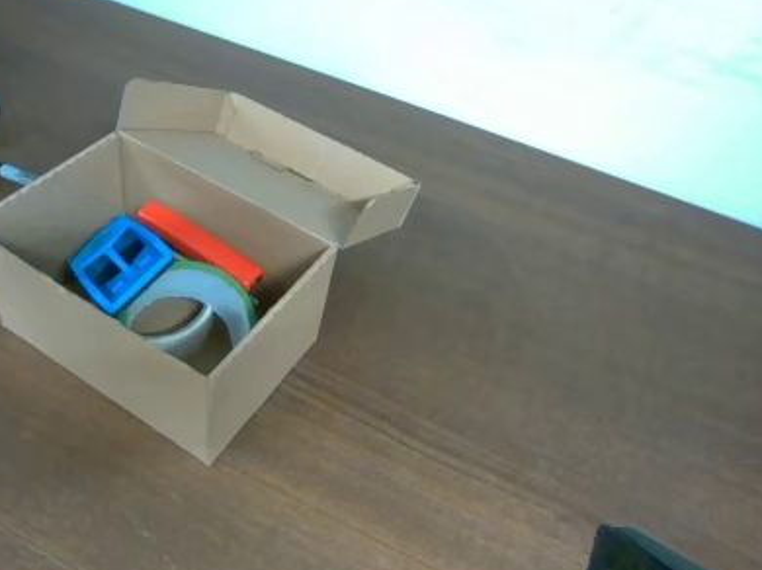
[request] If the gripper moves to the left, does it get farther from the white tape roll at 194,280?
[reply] no
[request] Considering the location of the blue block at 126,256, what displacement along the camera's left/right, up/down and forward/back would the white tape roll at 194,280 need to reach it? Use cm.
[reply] 4.2 cm left, 1.4 cm up, 1.2 cm back
